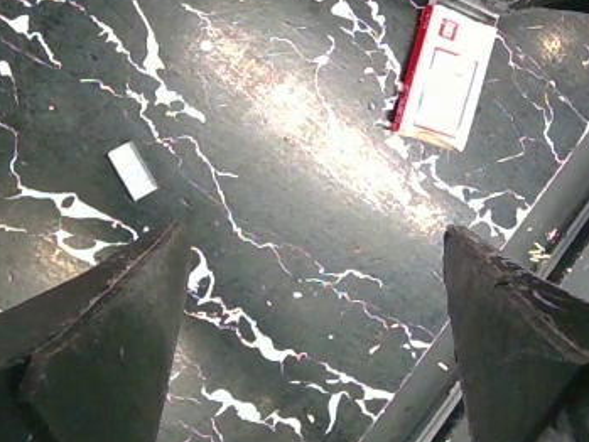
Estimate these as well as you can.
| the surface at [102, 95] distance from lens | 303 millimetres |
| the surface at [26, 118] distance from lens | 297 millimetres |
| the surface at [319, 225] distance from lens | 341 millimetres |
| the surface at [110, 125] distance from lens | 306 millimetres |
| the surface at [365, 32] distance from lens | 328 millimetres |
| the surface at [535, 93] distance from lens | 359 millimetres |
